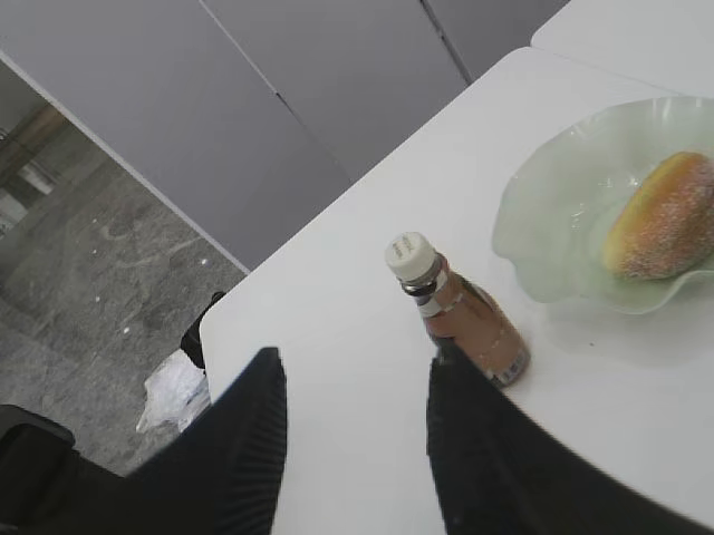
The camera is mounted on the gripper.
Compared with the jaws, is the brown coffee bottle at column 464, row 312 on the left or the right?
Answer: right
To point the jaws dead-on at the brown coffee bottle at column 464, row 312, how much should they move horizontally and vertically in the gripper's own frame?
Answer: right: 0.084 m, down: 0.136 m
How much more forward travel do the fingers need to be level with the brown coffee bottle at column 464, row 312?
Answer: 0.240 m
